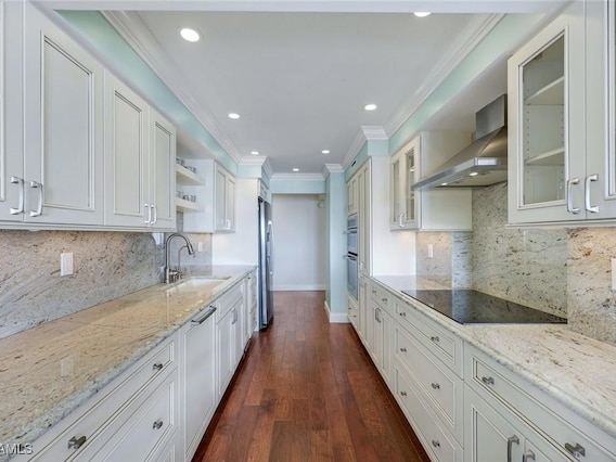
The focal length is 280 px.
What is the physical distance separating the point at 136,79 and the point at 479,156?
2043 millimetres

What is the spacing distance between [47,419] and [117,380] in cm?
30

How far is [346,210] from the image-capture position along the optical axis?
15.3 feet

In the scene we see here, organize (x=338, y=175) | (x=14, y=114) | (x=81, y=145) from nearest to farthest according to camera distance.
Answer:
(x=14, y=114) < (x=81, y=145) < (x=338, y=175)

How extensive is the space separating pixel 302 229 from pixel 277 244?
73cm

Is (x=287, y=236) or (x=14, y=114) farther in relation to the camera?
(x=287, y=236)

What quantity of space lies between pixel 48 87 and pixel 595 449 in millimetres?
2107

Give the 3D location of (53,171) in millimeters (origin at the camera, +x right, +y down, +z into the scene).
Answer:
(-990, -230, 1093)

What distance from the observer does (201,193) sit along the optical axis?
10.3ft

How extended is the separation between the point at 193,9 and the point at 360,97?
1588 millimetres

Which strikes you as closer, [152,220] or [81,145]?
[81,145]

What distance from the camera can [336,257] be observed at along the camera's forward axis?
15.4ft

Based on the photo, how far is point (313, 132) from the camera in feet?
10.8

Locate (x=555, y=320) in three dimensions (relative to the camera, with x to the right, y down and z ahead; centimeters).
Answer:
(126, 45, 146)

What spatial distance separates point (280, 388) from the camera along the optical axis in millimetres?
2571

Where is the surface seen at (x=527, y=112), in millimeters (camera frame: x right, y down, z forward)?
(1024, -554, 1340)

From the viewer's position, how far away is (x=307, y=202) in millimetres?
7071

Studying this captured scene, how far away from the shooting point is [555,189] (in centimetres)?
120

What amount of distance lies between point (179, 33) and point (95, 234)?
1.31 meters

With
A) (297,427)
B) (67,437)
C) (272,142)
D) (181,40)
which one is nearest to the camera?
(67,437)

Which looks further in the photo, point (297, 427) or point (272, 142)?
point (272, 142)

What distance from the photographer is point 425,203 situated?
8.09 ft

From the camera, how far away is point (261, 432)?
6.60 feet
